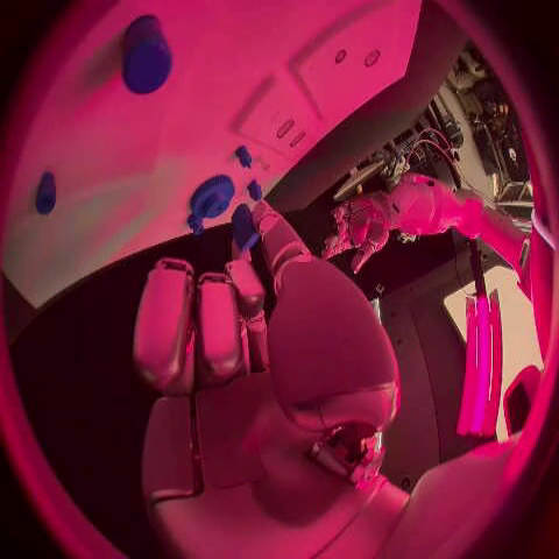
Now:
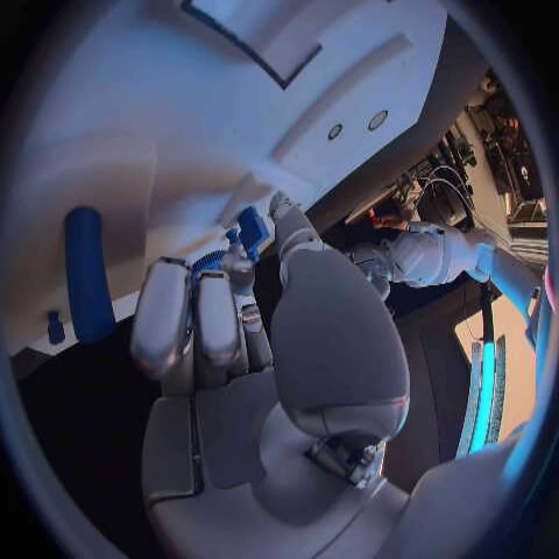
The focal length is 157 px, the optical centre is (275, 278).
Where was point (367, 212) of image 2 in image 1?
[355, 188]
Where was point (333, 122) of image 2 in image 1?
[339, 47]
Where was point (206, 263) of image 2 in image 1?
[213, 184]
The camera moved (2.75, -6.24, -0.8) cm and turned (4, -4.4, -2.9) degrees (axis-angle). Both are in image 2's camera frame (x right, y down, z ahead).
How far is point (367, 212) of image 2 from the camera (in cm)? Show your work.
Same point in image 1: (355, 188)
Lens distortion: too large to triangulate
Depth ≈ 143.4 cm
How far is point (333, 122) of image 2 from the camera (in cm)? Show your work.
Same point in image 1: (339, 47)
Lens distortion: too large to triangulate
Depth ≈ 8.0 cm
